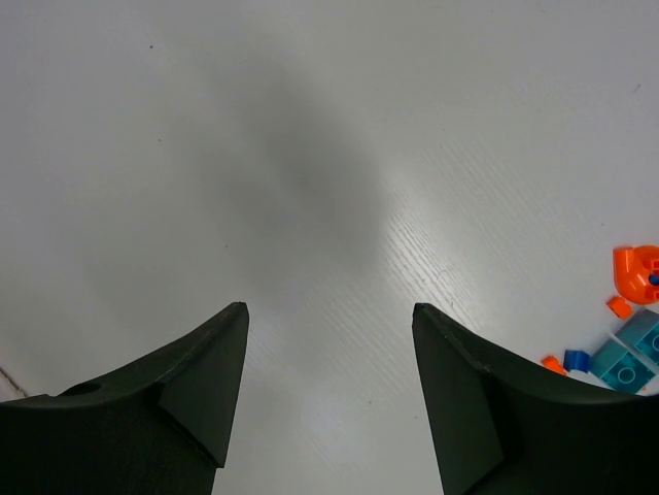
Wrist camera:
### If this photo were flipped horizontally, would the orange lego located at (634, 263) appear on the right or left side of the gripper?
left

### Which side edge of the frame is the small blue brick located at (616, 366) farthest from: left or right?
left

